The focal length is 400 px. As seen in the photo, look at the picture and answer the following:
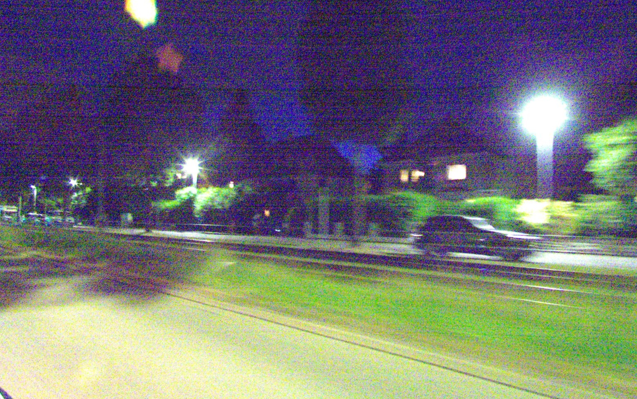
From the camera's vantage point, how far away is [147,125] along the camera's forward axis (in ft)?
91.7

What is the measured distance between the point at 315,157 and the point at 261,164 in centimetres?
792

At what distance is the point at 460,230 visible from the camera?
14.7 m

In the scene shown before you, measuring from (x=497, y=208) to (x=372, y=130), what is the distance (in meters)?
7.86

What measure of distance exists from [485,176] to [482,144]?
4545 mm

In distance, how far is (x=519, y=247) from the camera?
13.3m

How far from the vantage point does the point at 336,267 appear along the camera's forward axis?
35.7 ft

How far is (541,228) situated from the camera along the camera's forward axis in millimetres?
19028

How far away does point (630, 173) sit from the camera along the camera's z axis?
1682 cm

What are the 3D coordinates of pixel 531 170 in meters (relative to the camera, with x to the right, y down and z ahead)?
(18.55, -2.47, 34.63)

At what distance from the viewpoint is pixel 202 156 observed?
5168 centimetres

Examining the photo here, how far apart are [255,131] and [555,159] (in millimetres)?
48458

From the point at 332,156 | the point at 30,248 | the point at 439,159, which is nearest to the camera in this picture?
the point at 30,248

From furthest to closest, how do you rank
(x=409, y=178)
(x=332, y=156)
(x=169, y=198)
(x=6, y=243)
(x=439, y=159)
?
(x=169, y=198) → (x=332, y=156) → (x=409, y=178) → (x=439, y=159) → (x=6, y=243)

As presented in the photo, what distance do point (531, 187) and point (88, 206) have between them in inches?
2141

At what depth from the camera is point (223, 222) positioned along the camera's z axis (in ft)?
112

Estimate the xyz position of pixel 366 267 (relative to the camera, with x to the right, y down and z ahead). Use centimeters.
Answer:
(145, 199, 1202)

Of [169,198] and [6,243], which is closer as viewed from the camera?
[6,243]

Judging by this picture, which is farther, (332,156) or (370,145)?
(332,156)

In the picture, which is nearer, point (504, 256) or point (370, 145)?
point (504, 256)

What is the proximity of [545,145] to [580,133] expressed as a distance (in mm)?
4004

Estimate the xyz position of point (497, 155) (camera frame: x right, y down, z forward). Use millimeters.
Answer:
(14328, -3445, 31727)

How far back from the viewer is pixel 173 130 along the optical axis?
28456mm
